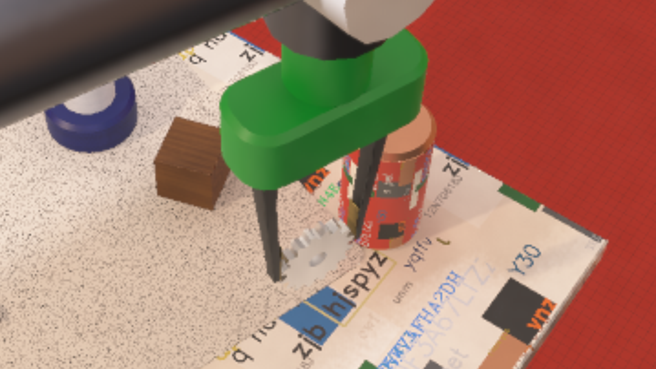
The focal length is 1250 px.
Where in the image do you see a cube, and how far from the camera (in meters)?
(190, 165), 0.972 meters

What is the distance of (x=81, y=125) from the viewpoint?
3.306ft

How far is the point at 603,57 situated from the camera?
89.33 inches

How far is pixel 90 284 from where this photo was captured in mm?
959

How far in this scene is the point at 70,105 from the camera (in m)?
1.011

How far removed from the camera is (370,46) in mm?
618

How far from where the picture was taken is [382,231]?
965 mm

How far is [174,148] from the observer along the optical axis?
98.1cm

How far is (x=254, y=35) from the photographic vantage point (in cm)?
226.3

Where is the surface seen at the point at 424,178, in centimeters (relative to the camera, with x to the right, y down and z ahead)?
(7.2, -0.5, 93.6)

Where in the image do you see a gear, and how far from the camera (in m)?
(315, 254), 0.811 m
